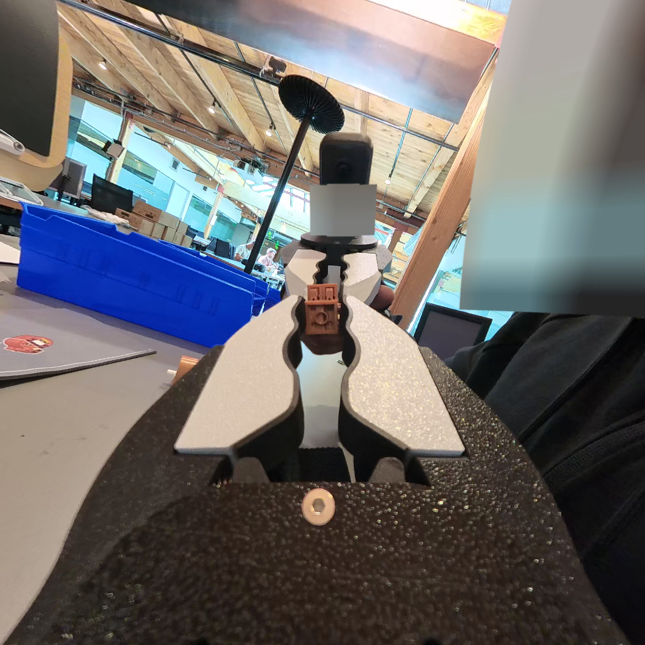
the grey sheet @ (62,352) range from camera: 25cm
the grey sheet @ (62,352) → the blue bin @ (132,279) length: 14cm
the spot at (637,399) z-depth: 17cm
greater camera distance (the spot at (295,379), the blue bin @ (132,279)): The blue bin @ (132,279)
the spot at (35,244) depth (from camera): 33cm
camera range to the spot at (321,113): 154cm
